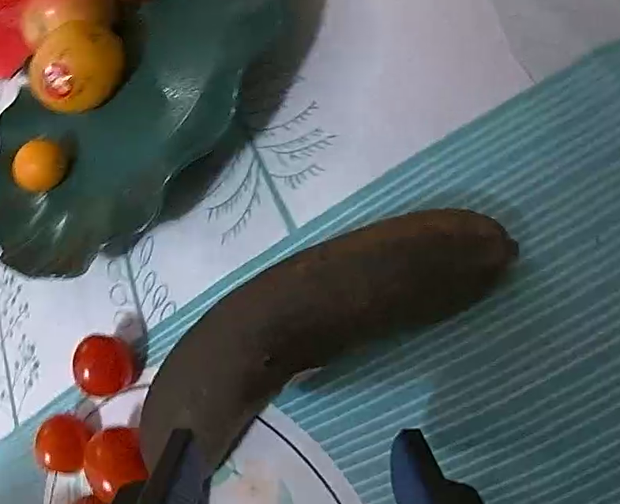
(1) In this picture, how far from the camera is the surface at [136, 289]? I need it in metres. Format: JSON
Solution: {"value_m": 0.208}
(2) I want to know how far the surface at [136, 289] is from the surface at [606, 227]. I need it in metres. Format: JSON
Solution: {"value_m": 0.188}
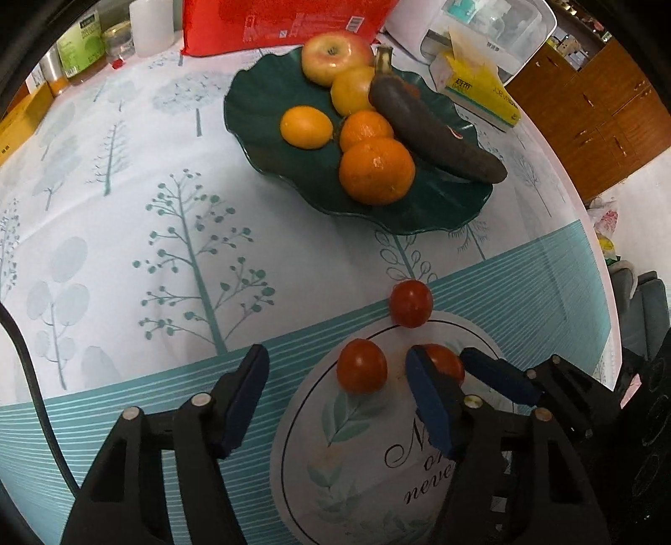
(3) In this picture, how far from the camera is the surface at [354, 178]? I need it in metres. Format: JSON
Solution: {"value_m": 0.136}
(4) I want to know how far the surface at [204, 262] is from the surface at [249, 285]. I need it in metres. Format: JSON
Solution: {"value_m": 0.031}
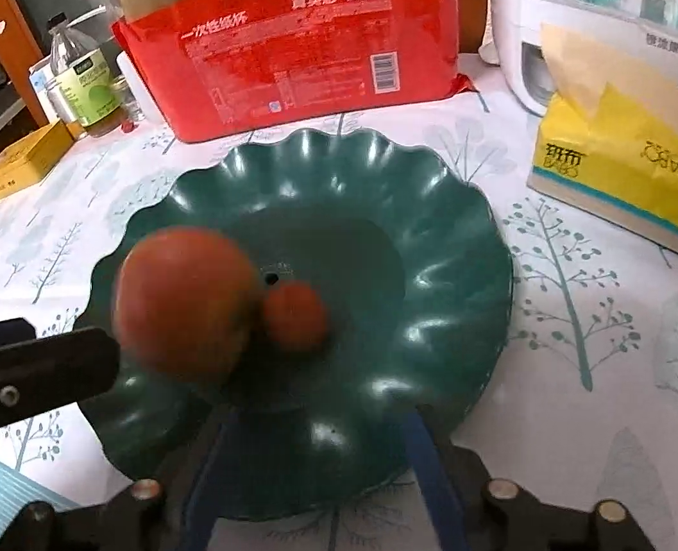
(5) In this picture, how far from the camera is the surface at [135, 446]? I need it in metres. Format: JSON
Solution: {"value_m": 0.146}
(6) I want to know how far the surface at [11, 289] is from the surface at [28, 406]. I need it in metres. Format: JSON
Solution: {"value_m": 0.321}
